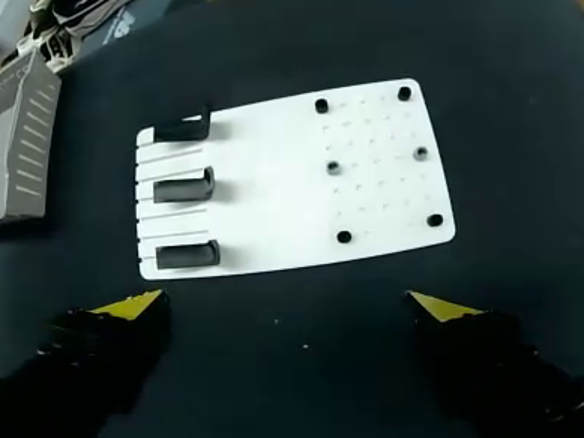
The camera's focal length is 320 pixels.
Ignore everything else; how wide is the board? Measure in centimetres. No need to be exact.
about 16 centimetres
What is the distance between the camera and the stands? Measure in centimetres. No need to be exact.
about 27 centimetres
